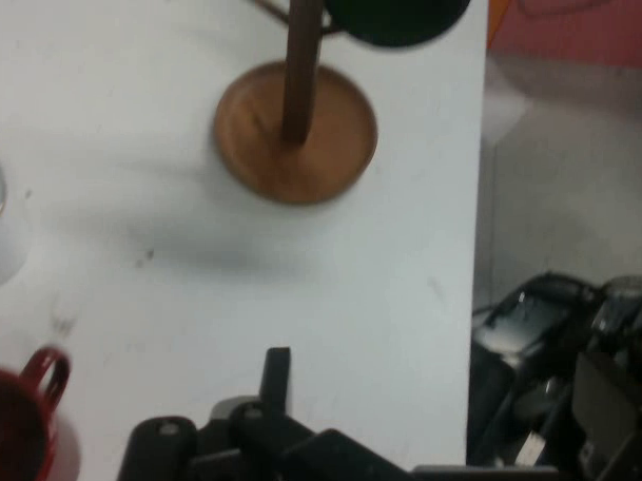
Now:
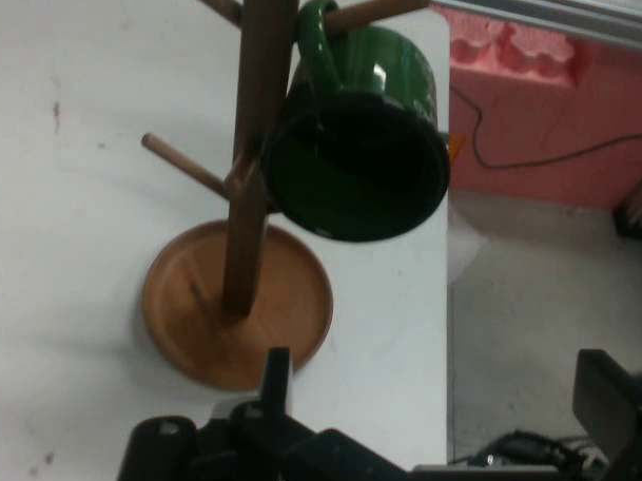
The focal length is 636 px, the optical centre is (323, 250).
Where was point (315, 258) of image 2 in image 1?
[362, 94]
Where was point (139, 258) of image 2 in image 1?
[207, 96]
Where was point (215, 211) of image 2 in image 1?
[274, 51]
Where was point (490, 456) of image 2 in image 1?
[522, 293]
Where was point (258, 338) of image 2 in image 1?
[313, 163]
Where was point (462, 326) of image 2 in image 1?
[503, 187]
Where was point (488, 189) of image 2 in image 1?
[536, 51]
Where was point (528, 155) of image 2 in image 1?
[578, 13]
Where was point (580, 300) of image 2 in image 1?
[622, 161]
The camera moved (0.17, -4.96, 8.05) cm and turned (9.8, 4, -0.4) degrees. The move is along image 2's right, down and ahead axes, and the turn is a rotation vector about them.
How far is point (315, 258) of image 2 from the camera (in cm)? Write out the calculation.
Match in image 1: (362, 94)
Lens distortion: small
With the camera's turn undone = (362, 94) rotated by (-9.8, -4, 0.4) degrees = (318, 206)
Disparity in y = 206 - 258 = -52 px
Pixels from centre = 206 - 250 = -44 px
Depth = (focal length * move down - pixels from centre * move ahead) / disparity = (636 * (-4.96) - (-44) * 8.05) / (-52) = (-3154.56 - (-354.2)) / (-52) = -2800.36 / (-52) = 53.9 cm
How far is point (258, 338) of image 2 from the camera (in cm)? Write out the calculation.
Match in image 1: (313, 163)
Lens distortion: small
With the camera's turn undone = (313, 163) rotated by (-9.8, -4, 0.4) degrees = (269, 272)
Disparity in y = 272 - 338 = -66 px
Pixels from centre = 272 - 250 = 22 px
Depth = (focal length * move down - pixels from centre * move ahead) / disparity = (636 * (-4.96) - 22 * 8.05) / (-66) = (-3154.56 - 177.1) / (-66) = -3331.66 / (-66) = 50.5 cm
